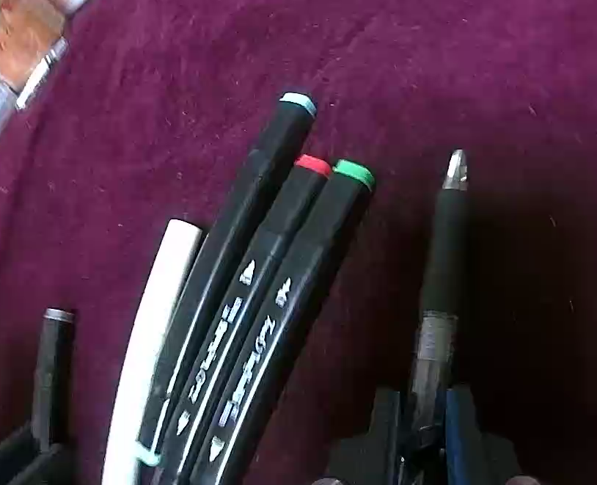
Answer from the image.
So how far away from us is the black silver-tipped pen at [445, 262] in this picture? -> 0.123m
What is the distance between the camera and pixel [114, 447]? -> 0.153m
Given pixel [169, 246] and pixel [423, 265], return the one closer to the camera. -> pixel [423, 265]
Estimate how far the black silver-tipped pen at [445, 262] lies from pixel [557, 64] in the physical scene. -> 0.091m
